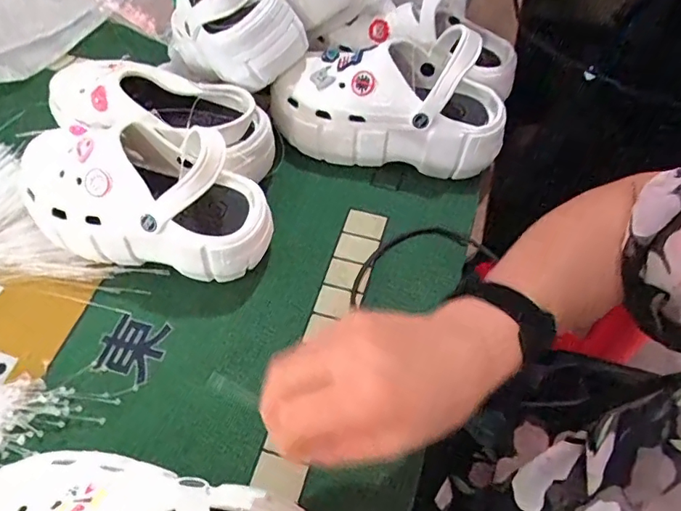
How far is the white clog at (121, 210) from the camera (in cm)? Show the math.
Edge pixels: (19, 186), (269, 207)
True size ≈ 22.5 cm
Size in pixels = √((269 - 19)² + (207 - 186)²) = 251 px
Focal length ≈ 500 px
Distance = focal length · true size / size in pixels = 500 · 22.5 / 251 = 44.8 cm
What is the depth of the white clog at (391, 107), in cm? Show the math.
Edge pixels: (282, 136), (497, 94)
True size ≈ 23.0 cm
Size in pixels = √((497 - 282)² + (136 - 94)²) = 219 px
Distance = focal length · true size / size in pixels = 500 · 23.0 / 219 = 52.5 cm
